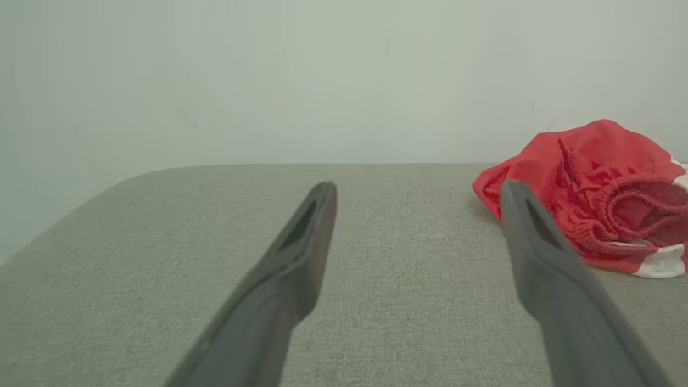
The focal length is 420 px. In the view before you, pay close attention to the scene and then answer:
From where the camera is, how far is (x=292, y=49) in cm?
63.7

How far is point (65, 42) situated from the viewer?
2.229ft

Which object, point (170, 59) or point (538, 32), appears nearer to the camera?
point (538, 32)

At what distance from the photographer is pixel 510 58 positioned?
59.6cm

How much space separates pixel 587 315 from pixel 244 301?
60 mm

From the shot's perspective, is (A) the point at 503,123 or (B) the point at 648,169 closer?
(B) the point at 648,169

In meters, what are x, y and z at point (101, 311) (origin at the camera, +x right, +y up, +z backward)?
(-0.172, -0.084, -0.327)

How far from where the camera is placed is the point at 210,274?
1.126ft

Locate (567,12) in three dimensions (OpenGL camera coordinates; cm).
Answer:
(33.0, 27.1, -55.8)

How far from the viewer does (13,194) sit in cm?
80.9

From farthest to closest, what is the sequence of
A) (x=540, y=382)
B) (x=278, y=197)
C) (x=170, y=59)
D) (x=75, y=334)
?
(x=170, y=59)
(x=278, y=197)
(x=75, y=334)
(x=540, y=382)

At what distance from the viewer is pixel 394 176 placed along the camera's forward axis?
1.552ft

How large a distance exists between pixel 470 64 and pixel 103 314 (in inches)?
21.42

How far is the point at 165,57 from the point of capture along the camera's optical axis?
0.67m

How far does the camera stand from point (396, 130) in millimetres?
669

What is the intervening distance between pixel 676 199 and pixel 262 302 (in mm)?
320

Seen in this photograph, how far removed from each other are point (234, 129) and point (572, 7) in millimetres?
558

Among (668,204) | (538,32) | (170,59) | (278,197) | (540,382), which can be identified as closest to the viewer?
(540,382)

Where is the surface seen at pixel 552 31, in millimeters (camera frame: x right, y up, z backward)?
(314, 245, -571)

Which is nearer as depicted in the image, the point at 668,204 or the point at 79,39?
the point at 668,204

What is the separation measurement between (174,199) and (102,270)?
12.3cm

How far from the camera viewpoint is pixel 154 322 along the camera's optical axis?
307 mm

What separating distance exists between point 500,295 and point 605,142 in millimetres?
181
